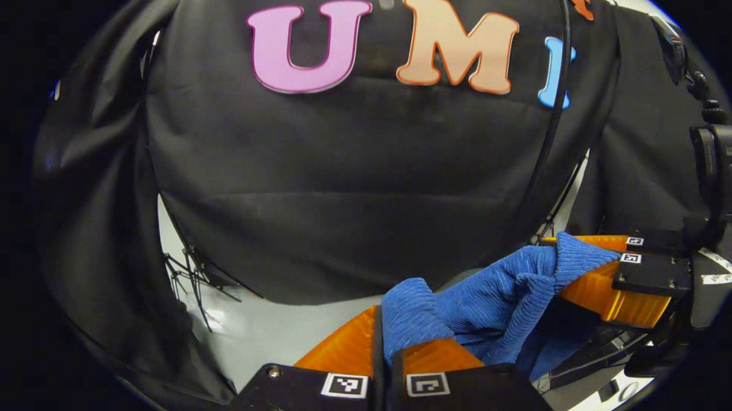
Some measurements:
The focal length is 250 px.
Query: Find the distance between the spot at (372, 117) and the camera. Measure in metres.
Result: around 0.552 m
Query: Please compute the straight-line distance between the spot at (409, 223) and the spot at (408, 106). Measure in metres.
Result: around 0.389 m
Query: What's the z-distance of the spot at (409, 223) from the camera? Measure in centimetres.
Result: around 73.5 cm
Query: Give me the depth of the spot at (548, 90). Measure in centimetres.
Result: around 49.1 cm
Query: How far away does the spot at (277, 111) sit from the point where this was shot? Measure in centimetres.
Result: around 52.5 cm
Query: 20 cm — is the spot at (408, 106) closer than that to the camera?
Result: no
